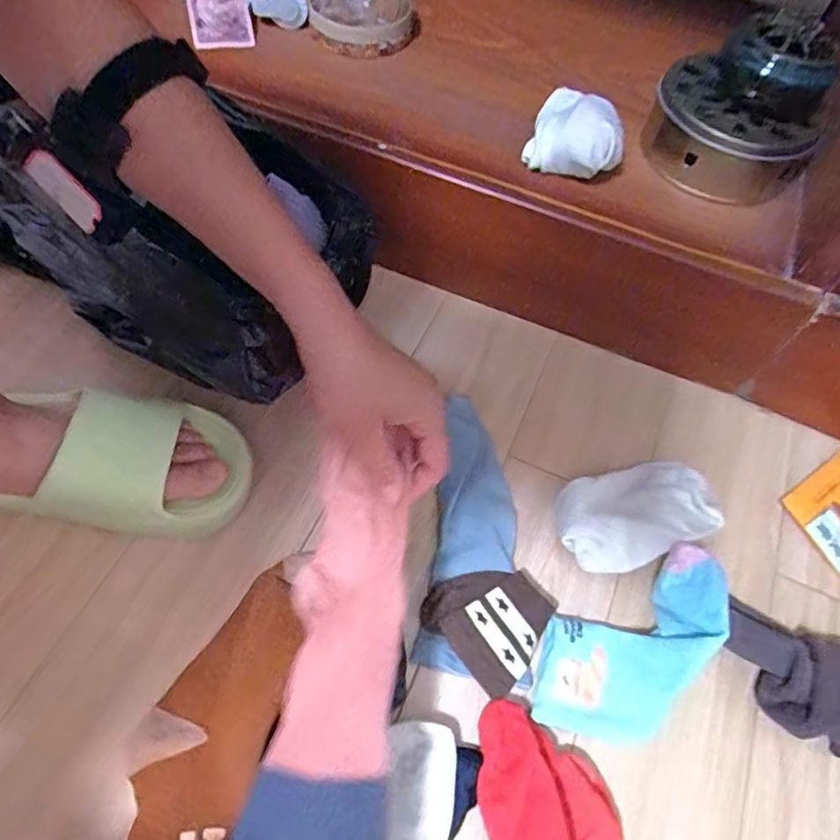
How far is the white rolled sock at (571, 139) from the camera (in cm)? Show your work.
Endpoints: (522, 149), (624, 149)
Actual span ≈ 8.7 cm
Apparent span = 624 - 522 = 102 px
Focal length ≈ 590 px
Depth = focal length · actual span / apparent span = 590 · 8.7 / 102 = 50.3 cm
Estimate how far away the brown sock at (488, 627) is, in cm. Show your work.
Endpoints: (434, 584), (522, 677)
Actual span ≈ 9.9 cm
Apparent span = √((522 - 434)² + (677 - 584)²) = 128 px
Depth = focal length · actual span / apparent span = 590 · 9.9 / 128 = 45.6 cm
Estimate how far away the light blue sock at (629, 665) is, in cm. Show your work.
Endpoints: (530, 713), (728, 601)
Actual span ≈ 16.6 cm
Apparent span = √((728 - 530)² + (713 - 601)²) = 227 px
Depth = focal length · actual span / apparent span = 590 · 16.6 / 227 = 43.1 cm
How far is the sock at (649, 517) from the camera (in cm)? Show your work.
Endpoints: (558, 538), (716, 501)
Actual span ≈ 13.8 cm
Apparent span = √((716 - 558)² + (538 - 501)²) = 162 px
Depth = focal length · actual span / apparent span = 590 · 13.8 / 162 = 50.3 cm
